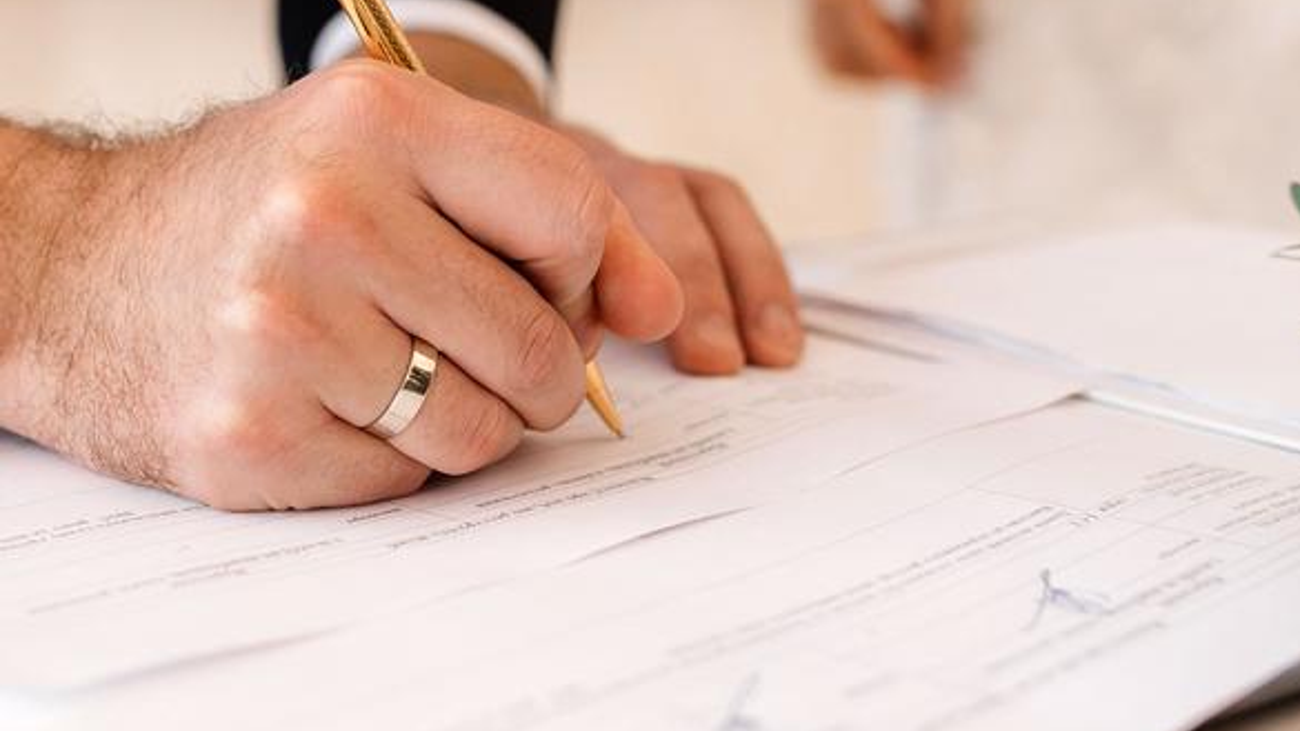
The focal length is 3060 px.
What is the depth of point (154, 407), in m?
0.62
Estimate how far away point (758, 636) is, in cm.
55.1
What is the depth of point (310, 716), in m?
0.52
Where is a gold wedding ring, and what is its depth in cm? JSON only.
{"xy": [407, 392], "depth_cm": 62.4}
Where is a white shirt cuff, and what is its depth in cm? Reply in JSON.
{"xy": [445, 25], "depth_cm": 92.0}
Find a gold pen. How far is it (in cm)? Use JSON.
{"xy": [401, 56], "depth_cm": 66.5}
